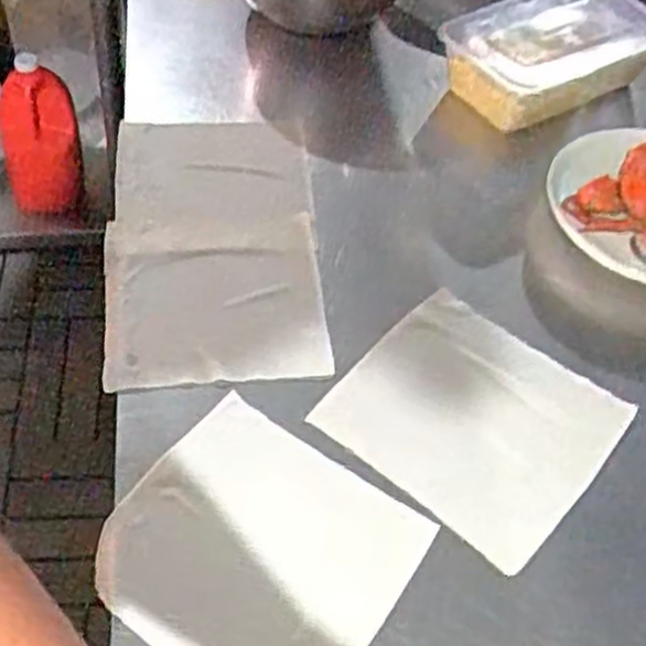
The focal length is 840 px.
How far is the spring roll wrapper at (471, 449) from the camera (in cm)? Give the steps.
Opposite edges: (377, 341), (579, 498)
True span ≈ 22.1 cm
Span in pixels = √((579 − 377)² + (498 − 341)²) = 256 px
Depth = focal length × true span / span in pixels = 840 × 22.1 / 256 = 72.5 cm
